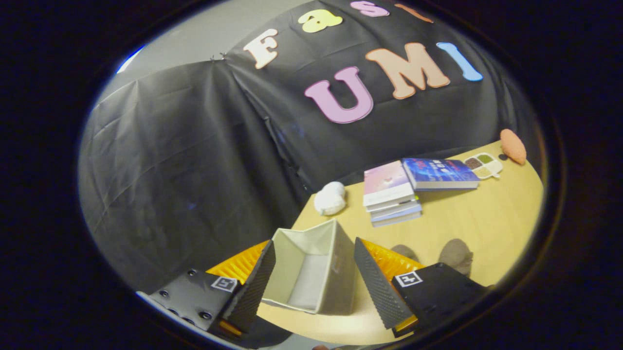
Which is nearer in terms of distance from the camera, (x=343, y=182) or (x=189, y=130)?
(x=189, y=130)

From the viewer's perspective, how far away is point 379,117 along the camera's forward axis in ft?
2.186

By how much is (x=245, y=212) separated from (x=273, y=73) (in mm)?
882

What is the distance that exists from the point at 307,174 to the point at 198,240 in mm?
769

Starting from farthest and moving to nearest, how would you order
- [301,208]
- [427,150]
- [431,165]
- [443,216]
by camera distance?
1. [301,208]
2. [427,150]
3. [431,165]
4. [443,216]

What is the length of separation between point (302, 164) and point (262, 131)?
13.63 inches

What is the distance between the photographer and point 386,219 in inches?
17.53

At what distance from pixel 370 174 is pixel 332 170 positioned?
14.80 inches

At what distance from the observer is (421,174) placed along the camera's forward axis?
0.383m

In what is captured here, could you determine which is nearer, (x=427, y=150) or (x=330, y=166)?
(x=427, y=150)

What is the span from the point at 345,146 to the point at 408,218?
0.557 meters

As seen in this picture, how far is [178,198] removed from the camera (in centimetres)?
42.8

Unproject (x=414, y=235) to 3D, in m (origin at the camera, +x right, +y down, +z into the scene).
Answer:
(0.271, 0.168, 0.350)

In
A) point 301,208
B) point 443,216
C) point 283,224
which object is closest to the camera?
point 443,216

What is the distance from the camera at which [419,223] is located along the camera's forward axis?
1.228 ft

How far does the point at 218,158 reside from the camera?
0.609 m

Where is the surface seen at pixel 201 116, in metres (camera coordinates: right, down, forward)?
(-0.532, -0.348, 0.551)

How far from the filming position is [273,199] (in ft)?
2.829

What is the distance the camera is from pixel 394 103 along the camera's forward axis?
0.591 metres

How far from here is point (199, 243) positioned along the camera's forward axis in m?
0.446

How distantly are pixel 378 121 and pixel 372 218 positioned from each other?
53.1 cm

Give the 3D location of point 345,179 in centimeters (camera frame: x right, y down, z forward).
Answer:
(18.5, -1.2, 94.4)

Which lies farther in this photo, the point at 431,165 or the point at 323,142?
the point at 323,142
